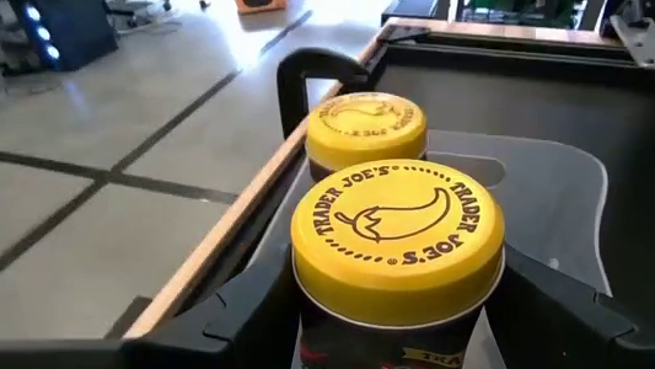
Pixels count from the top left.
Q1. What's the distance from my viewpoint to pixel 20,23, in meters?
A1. roughly 2.68 m

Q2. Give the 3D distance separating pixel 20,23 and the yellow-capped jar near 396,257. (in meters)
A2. roughly 3.43 m

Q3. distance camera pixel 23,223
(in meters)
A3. roughly 1.58 m

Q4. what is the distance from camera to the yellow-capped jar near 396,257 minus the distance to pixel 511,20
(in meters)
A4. roughly -2.24 m

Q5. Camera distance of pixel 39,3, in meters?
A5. roughly 2.55 m

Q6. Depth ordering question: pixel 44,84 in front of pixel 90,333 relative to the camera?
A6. no

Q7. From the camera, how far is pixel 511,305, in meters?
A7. roughly 0.08 m

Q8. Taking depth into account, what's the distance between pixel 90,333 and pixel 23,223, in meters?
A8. roughly 0.69 m

